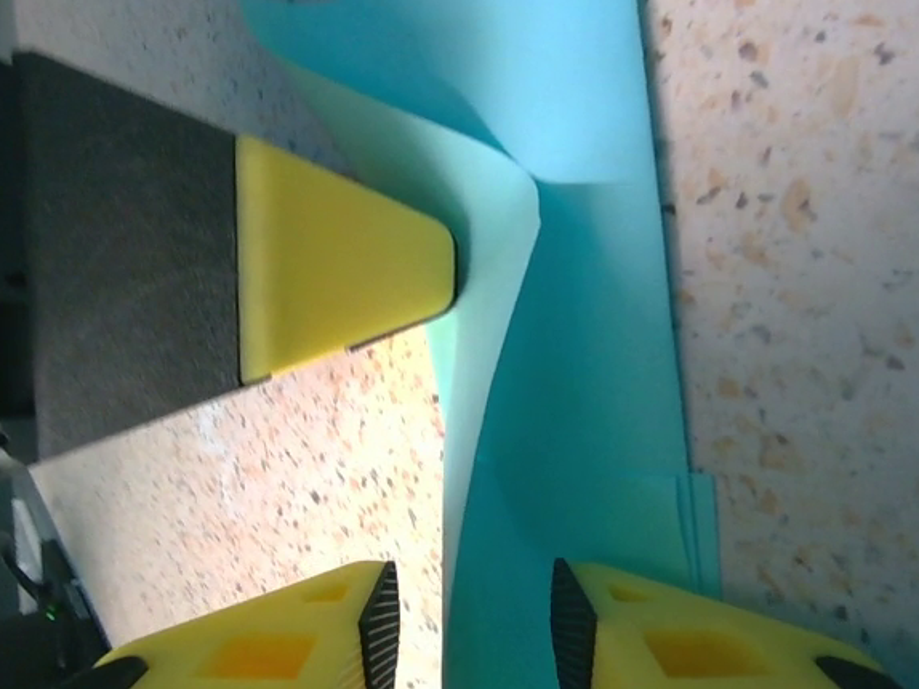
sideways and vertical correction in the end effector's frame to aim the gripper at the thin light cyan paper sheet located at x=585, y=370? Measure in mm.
17 mm right, then 28 mm up
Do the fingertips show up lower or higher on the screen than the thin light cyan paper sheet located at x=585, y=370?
lower
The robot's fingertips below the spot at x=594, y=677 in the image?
no
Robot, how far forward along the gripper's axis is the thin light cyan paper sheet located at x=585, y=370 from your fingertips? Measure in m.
0.017 m
